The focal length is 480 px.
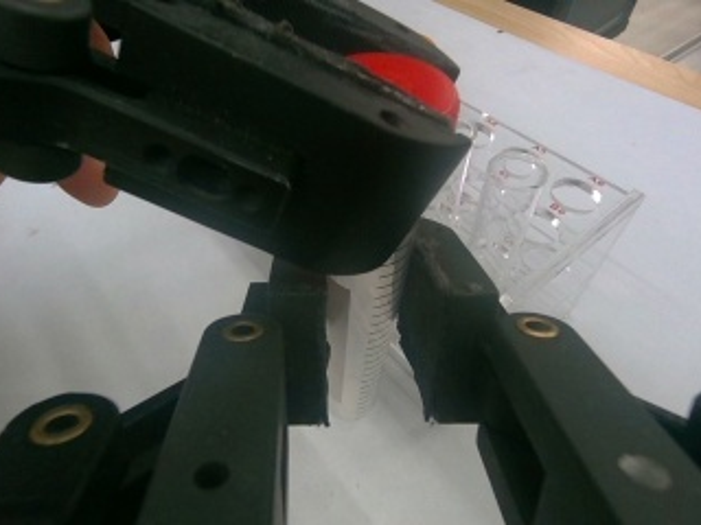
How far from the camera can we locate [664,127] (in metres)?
0.325

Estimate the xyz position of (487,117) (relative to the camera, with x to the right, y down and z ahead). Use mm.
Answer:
(58, -62, 206)

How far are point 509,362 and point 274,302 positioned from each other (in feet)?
0.119

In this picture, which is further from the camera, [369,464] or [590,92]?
[590,92]

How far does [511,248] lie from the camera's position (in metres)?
0.157

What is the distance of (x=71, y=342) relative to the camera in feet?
0.680

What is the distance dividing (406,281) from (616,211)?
0.363ft

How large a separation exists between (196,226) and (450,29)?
0.967ft

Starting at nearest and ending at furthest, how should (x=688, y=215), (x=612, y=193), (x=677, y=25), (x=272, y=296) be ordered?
(x=272, y=296) → (x=612, y=193) → (x=688, y=215) → (x=677, y=25)

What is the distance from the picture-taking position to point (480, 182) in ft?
0.585

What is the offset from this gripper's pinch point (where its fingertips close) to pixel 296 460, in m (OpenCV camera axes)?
(-0.024, 0.068, 0.066)

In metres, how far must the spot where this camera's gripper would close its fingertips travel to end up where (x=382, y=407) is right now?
0.097

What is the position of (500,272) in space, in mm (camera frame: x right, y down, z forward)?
(46, 3, 150)

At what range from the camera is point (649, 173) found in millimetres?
294

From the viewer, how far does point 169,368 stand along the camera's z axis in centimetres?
20.1

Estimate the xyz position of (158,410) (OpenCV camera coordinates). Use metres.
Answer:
(-0.029, 0.022, 0.070)

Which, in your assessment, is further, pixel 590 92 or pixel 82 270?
pixel 590 92

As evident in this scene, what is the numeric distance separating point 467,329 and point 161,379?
160mm

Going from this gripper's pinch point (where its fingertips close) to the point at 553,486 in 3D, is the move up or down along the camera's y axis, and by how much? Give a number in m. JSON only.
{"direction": "down", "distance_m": 0.020}

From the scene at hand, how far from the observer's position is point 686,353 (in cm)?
21.4

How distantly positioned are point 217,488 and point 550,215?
0.496ft

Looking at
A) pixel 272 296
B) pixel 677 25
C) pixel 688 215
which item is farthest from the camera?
pixel 677 25

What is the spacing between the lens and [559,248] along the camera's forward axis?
6.16 inches

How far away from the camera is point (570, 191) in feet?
0.575

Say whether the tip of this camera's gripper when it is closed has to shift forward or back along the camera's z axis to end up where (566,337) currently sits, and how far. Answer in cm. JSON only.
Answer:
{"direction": "back", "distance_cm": 4.0}

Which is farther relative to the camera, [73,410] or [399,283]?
[399,283]

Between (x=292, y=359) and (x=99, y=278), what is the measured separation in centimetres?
19.2
